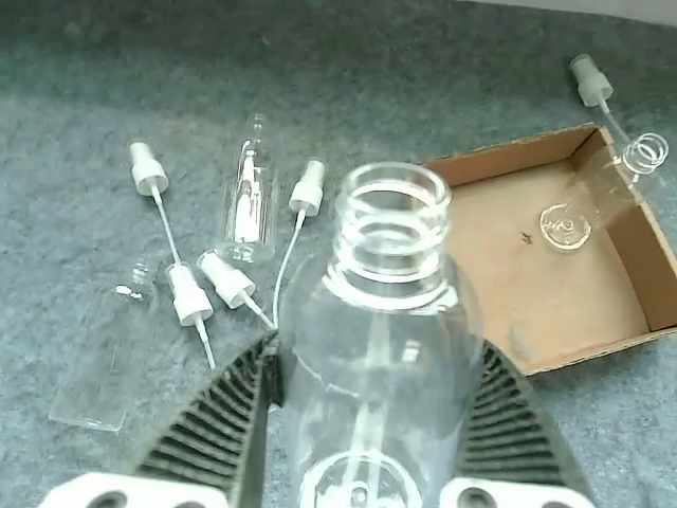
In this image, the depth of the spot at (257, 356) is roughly 11.6 cm.
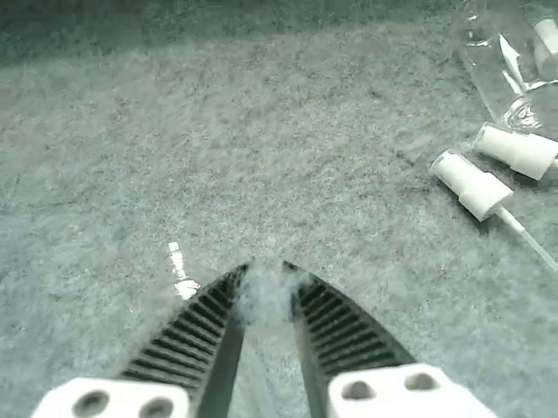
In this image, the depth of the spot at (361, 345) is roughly 8.4 cm.
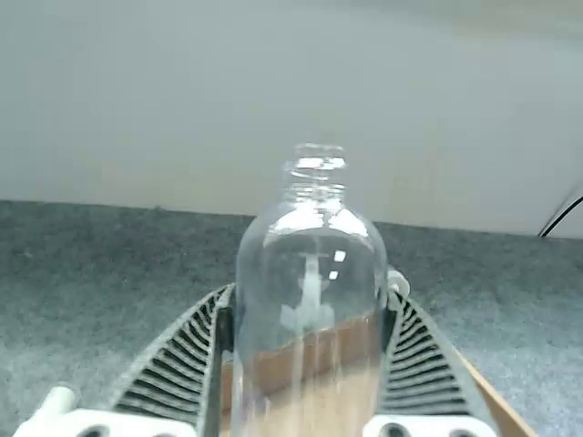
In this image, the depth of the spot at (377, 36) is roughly 32.4 cm.
